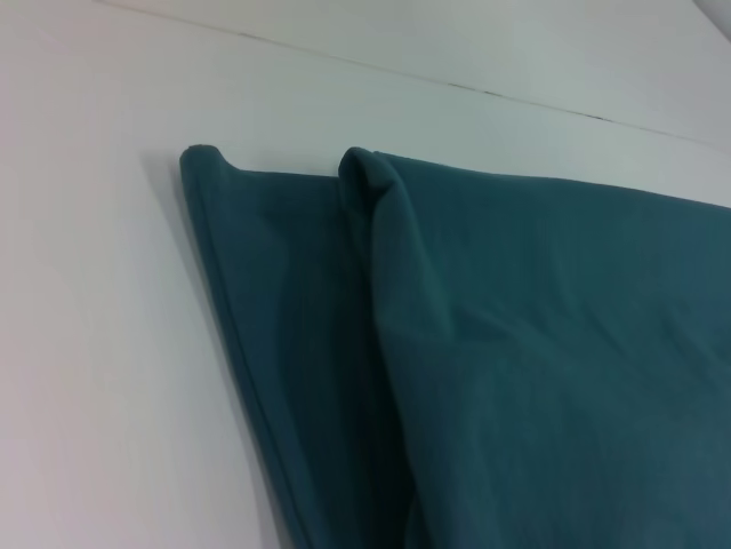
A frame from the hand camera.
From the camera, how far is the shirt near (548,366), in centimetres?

29.7 centimetres

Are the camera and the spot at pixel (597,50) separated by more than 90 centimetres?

nope

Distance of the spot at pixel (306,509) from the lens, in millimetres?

211 millimetres

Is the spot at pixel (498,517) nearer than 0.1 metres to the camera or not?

nope

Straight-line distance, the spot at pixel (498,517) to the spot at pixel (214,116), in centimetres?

20.2 centimetres

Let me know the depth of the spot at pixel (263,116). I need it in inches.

12.8 inches

